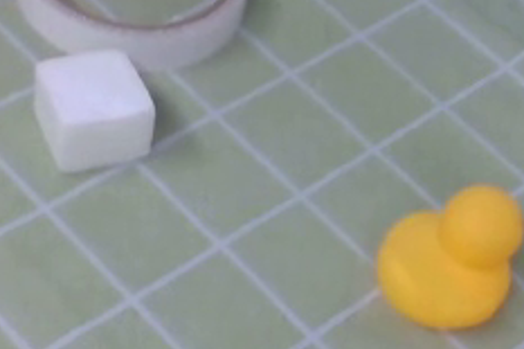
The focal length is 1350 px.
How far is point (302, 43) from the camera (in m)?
0.552
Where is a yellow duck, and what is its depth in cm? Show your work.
Location: (446, 278)
Opposite edges: (433, 211), (483, 320)
Size in the image = √((483 - 433)² + (320 - 211)²) = 120 px
Real size ≈ 4.2 cm
Depth = focal length × real size / size in the image = 1350 × 4.2 / 120 = 47.2 cm
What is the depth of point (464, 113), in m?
0.546
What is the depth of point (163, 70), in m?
0.527
